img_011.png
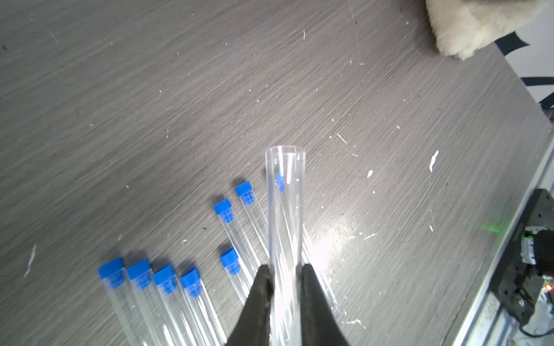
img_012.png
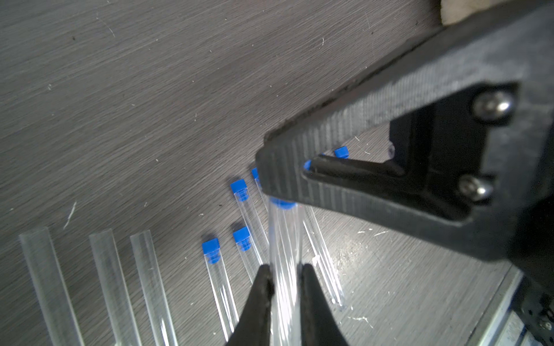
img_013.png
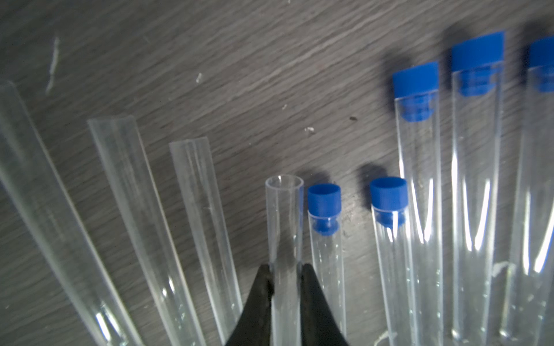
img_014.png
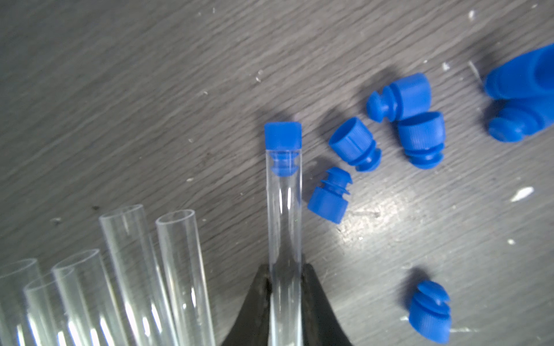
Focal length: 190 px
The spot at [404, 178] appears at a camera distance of 0.091 metres.
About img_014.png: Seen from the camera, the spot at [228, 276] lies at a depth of 0.097 metres.
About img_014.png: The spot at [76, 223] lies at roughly 0.093 metres from the camera.
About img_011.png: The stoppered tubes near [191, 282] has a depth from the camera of 0.173 metres.
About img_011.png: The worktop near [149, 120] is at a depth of 0.194 metres.
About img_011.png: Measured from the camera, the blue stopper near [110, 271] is 0.162 metres away.
